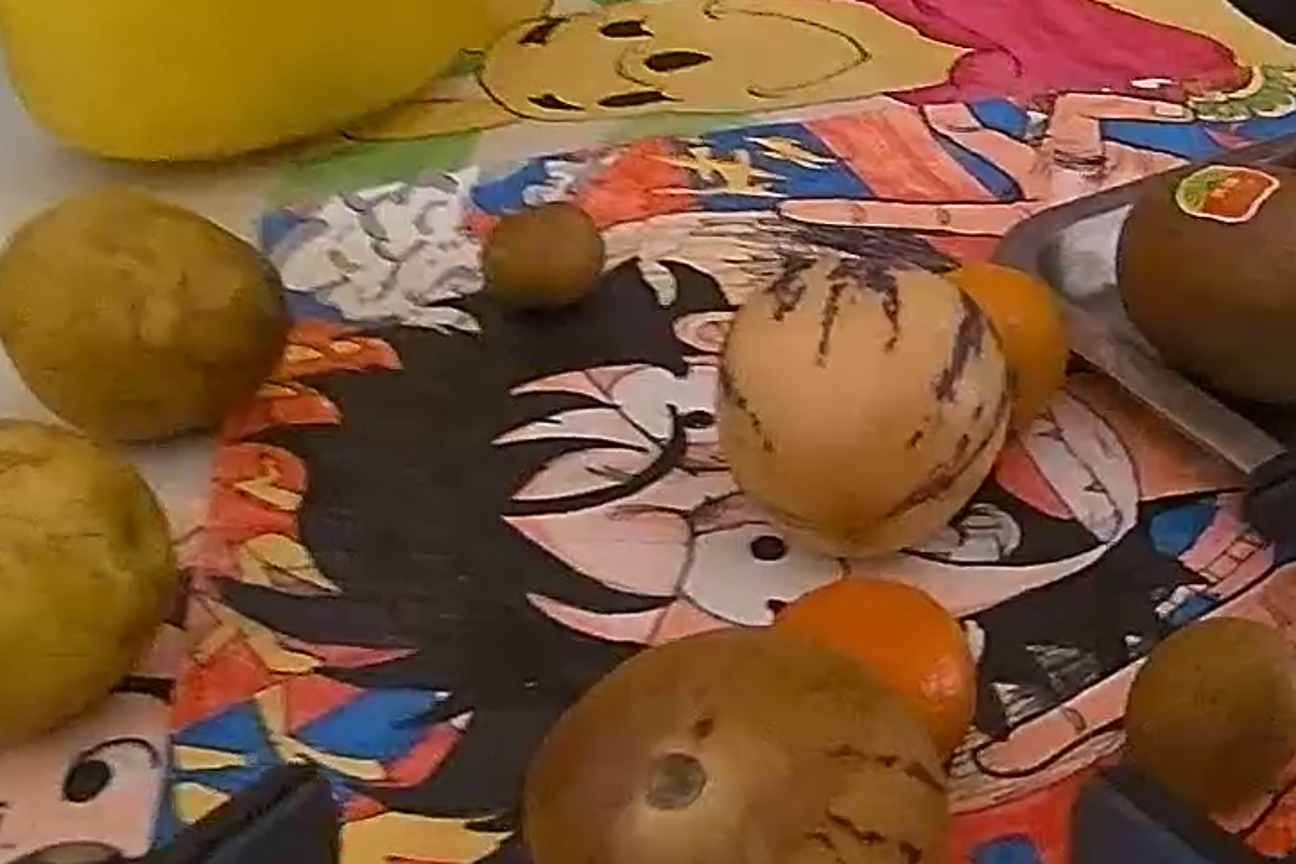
<question>Suppose the kiwi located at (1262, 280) stays put and the striped melon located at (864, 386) gets nudged toward it. Seen from the camera, does the striped melon slide left or right?
A: left
B: right</question>
<answer>B</answer>
<question>A robot computes the horizontal offset from the kiwi to the striped melon in image pixels, with x increasing rightward. Is that offset negative or positive?
A: negative
B: positive</question>
<answer>A</answer>
<question>A scanner reads this picture one horizontal line at a time, beginning with the top line. Which of the large round brown fruit located at (735, 814) or the kiwi does it reach first?
A: the kiwi
B: the large round brown fruit</question>
<answer>A</answer>
